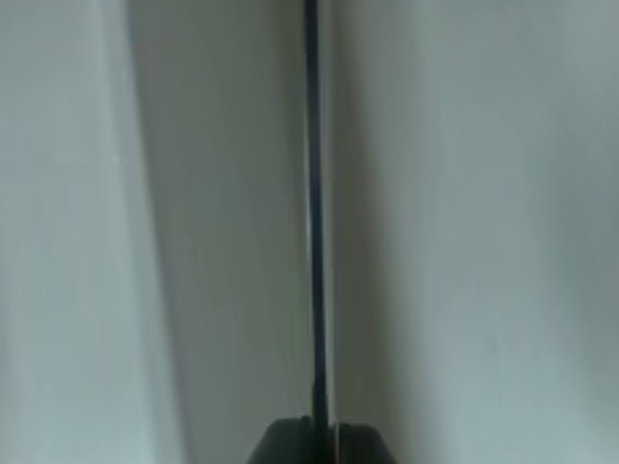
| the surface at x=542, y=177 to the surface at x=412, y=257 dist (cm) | 3.0 |
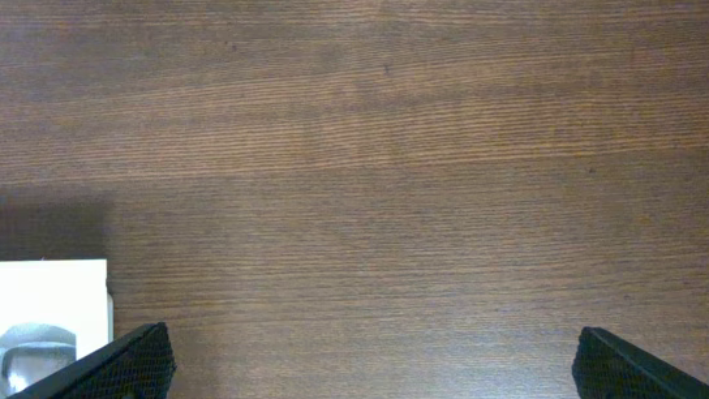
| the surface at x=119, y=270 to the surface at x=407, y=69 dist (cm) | 24.9 |
